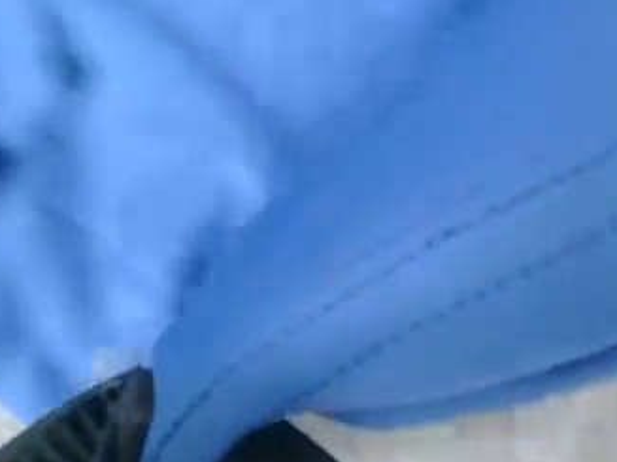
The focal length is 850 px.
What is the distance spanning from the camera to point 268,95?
17.5 centimetres

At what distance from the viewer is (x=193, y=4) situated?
0.174 m

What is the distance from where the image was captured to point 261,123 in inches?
6.90

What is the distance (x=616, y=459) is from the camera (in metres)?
0.225

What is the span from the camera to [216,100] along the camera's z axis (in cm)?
17.5

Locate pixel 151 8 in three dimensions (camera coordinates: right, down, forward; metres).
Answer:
(-0.032, -0.046, 0.174)

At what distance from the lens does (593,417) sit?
221 mm

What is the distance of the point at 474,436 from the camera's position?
0.717 feet

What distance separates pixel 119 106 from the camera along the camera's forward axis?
174mm

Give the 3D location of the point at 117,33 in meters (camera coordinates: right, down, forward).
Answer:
(-0.039, -0.041, 0.173)

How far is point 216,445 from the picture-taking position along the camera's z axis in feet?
0.378

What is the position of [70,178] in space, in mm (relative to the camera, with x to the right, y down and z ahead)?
(-50, -11, 175)
